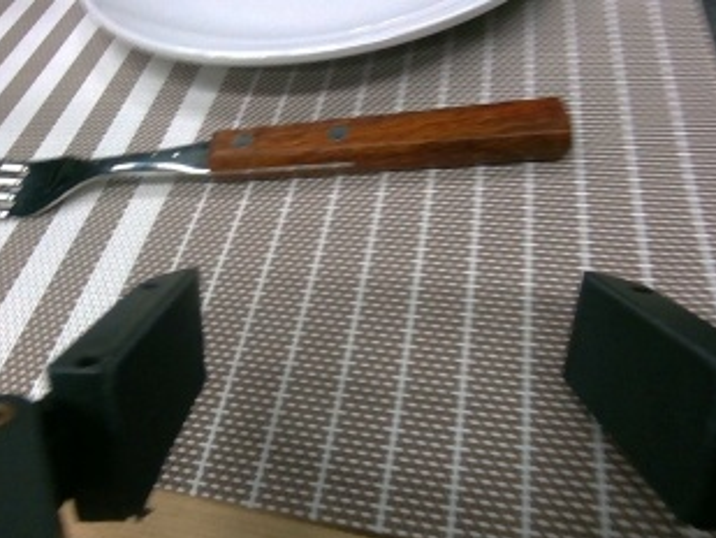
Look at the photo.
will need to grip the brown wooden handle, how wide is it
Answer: Around 1.5 cm.
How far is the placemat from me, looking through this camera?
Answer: Around 10.4 cm.
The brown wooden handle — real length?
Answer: Around 9.6 cm.
